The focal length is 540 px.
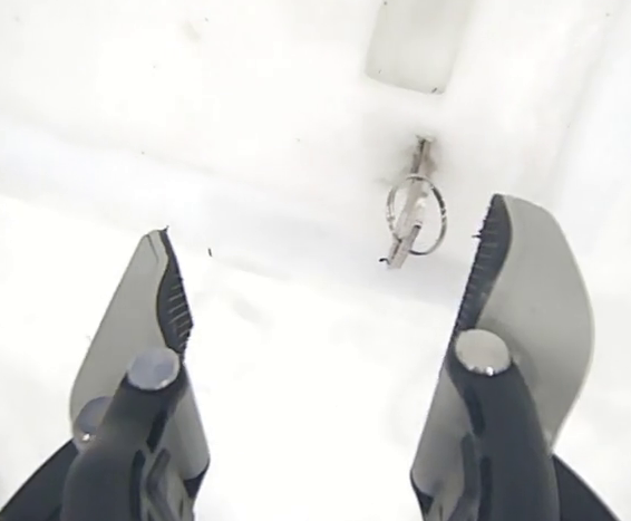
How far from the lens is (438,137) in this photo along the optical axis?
14.1 cm

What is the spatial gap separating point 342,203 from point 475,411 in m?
0.086

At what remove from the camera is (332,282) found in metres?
0.203

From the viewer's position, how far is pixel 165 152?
0.157 metres

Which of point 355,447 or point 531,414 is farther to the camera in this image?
point 355,447

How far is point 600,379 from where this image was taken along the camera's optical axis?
7.64 inches

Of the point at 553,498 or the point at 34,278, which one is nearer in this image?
the point at 553,498

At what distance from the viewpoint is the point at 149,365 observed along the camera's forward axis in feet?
0.306

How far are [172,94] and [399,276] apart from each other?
100mm

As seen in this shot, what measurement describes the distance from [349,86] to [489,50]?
37 mm

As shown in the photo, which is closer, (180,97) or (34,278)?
(180,97)

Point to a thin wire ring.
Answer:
[419, 218]

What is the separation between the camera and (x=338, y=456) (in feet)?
0.774

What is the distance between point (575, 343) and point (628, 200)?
4.10 inches

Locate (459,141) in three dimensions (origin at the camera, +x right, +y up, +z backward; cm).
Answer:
(3.7, 3.1, -14.0)

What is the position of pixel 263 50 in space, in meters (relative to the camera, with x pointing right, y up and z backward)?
(-0.015, 0.057, -0.144)

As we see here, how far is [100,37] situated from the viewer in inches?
5.94

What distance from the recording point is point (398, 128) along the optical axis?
0.143 meters
